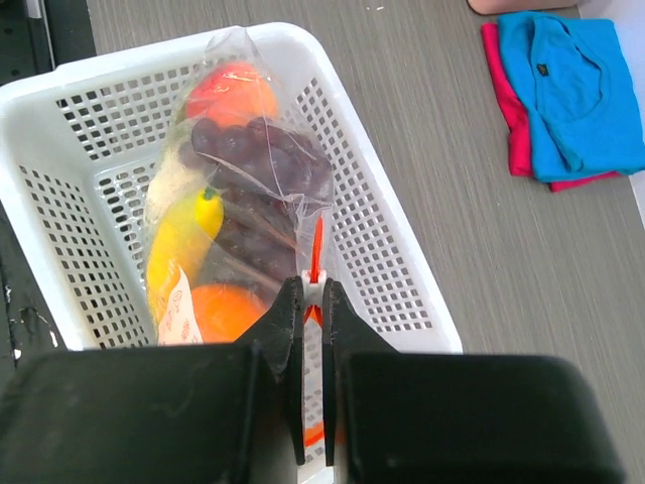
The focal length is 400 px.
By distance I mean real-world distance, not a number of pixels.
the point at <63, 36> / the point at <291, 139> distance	11 in
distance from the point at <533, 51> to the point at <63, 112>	22 in
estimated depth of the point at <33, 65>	14 in
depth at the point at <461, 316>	18 in
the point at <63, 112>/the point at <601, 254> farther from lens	the point at <601, 254>
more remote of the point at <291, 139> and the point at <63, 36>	the point at <63, 36>
